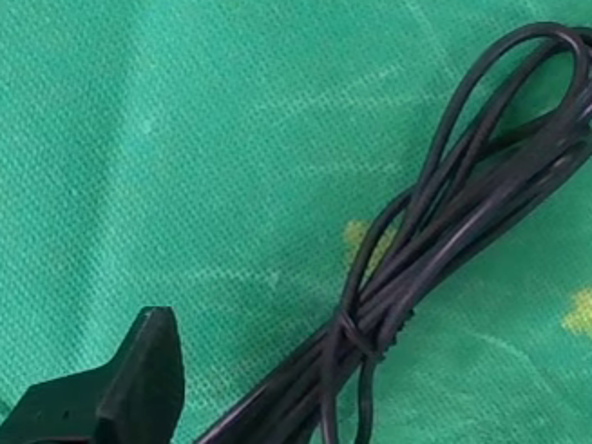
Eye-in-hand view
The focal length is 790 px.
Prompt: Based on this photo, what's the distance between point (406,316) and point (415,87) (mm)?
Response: 50 mm

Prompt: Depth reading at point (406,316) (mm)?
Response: 169 mm

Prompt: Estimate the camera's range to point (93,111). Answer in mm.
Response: 168 mm

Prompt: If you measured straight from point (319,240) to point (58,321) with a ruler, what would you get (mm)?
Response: 58 mm

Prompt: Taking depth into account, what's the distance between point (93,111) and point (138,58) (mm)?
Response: 14 mm

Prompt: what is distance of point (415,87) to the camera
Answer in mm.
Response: 173 mm

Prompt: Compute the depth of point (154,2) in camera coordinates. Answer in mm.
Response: 167 mm

